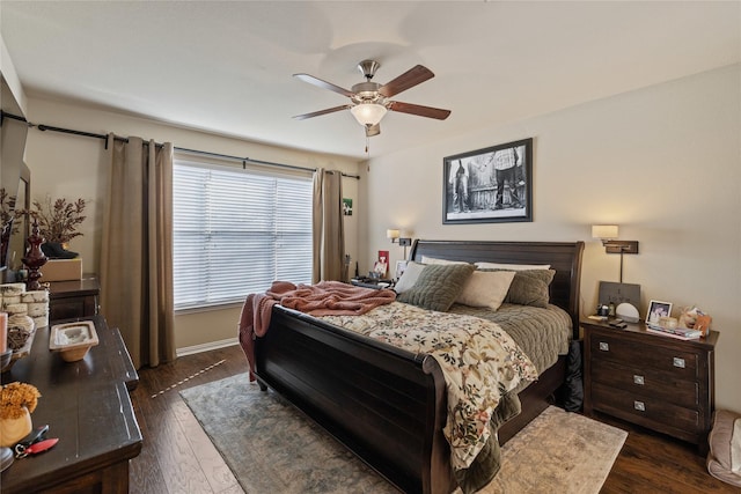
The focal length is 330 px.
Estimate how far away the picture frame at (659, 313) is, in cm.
247.9
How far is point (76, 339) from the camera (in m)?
1.393
